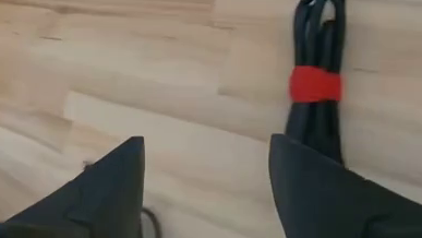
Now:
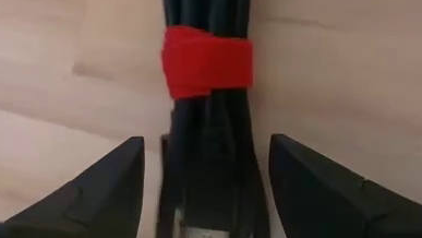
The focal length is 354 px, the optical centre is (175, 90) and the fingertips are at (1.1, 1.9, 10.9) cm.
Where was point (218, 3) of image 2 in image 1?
[325, 56]
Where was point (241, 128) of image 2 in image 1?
[333, 123]
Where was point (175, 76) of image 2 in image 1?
[300, 92]
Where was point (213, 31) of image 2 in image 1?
[323, 69]
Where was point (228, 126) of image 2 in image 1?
[328, 120]
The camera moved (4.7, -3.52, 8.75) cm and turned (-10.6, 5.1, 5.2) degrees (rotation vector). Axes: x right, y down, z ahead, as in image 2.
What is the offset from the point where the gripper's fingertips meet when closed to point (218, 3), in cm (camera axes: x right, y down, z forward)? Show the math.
Match in image 1: (325, 56)
Lens distortion: small
With the camera's turn undone = (325, 56) rotated by (10.6, -5.1, -5.2) degrees = (287, -22)
Shift in x = 287 - 218 = 69 px
Pixels from centre = 287 - 175 = 112 px
Depth = (focal length × move right - pixels from centre × move ahead) / shift = (354 × 4.7 - 112 × 8.75) / 69 = (1663.8 - 980) / 69 = 683.8 / 69 = 9.9 cm
Right of the camera = (x - centre x) × depth / focal length = (218 - 175) × 9.9 / 354 = 1.2 cm
Down from the camera = (y - centre y) × depth / focal length = (3 - 90) × 9.9 / 354 = -2.4 cm
Offset = (right, down, depth) - fingertips = (1.2, -2.4, 9.9) - (1.1, 1.9, 10.9) = (0.1, -4.3, -1.0) cm
Between the fingers? no
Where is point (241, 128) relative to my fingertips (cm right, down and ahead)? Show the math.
Match in image 1: (333, 123)
Lens distortion: small
With the camera's turn undone = (333, 123) rotated by (10.6, -5.1, -5.2) degrees = (296, 45)
Shift in y = 45 - 128 = -83 px
Pixels from centre = 45 - 90 = -45 px
Depth = (focal length × move down - pixels from centre × move ahead) / shift = (354 × (-3.52) - (-45) × 8.75) / (-83) = (-1246.08 - (-393.75)) / (-83) = -852.33 / (-83) = 10.3 cm
Right of the camera = (x - centre x) × depth / focal length = (241 - 175) × 10.3 / 354 = 1.9 cm
Down from the camera = (y - centre y) × depth / focal length = (128 - 90) × 10.3 / 354 = 1.1 cm
Offset = (right, down, depth) - fingertips = (1.9, 1.1, 10.3) - (1.1, 1.9, 10.9) = (0.8, -0.8, -0.6) cm
Between the fingers? yes
